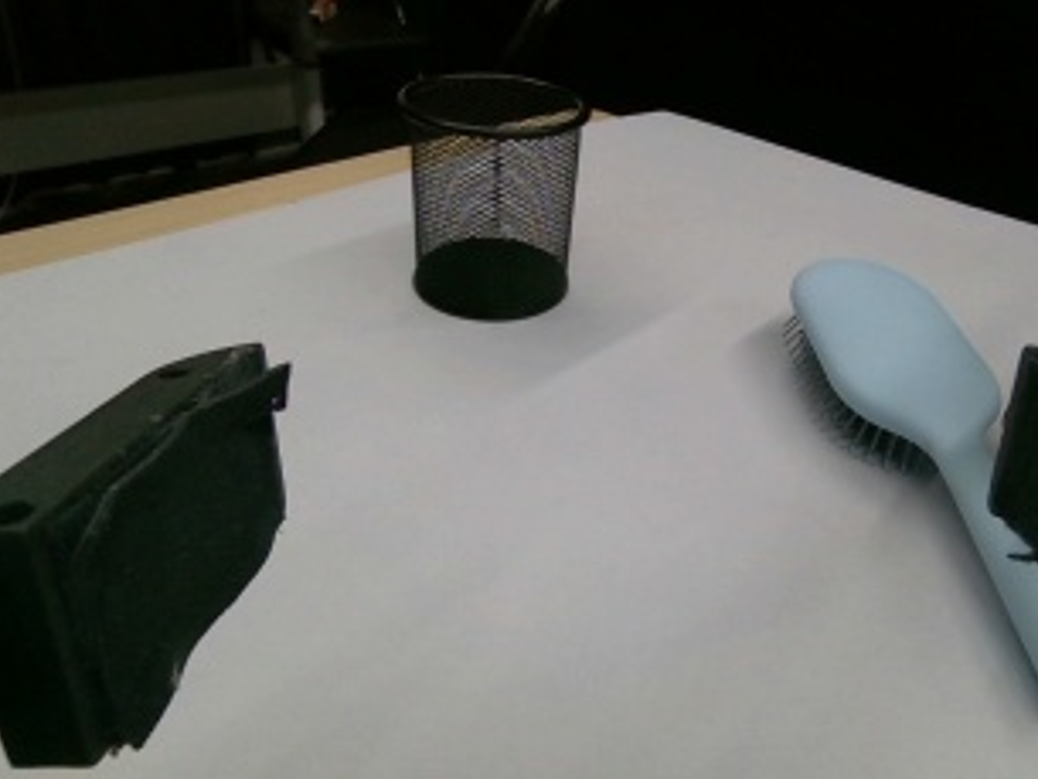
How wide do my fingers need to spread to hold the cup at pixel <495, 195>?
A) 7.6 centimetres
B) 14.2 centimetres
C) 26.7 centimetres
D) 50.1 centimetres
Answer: A
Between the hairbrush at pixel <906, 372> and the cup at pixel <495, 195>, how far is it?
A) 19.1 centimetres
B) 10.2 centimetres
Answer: A
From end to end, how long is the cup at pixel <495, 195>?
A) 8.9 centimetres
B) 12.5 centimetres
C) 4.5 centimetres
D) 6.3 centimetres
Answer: B
